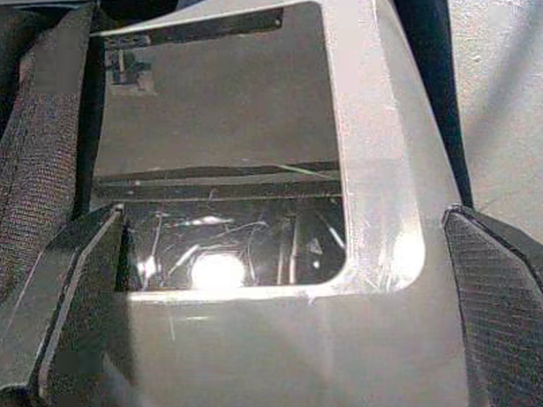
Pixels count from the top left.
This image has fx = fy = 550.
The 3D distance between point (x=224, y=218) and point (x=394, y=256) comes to 3.8 cm.
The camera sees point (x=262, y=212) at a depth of 12.4 cm.
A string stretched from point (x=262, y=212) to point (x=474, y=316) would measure 4.8 cm.
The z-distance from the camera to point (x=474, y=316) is 10.1 cm.
